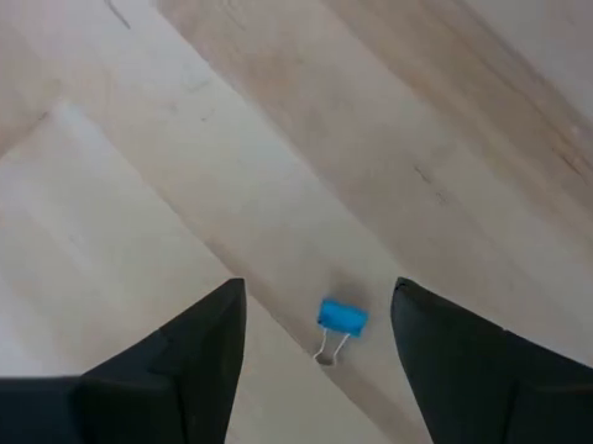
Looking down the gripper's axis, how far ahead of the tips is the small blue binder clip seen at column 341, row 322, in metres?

0.020

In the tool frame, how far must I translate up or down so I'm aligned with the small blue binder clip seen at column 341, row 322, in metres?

down by 0.022

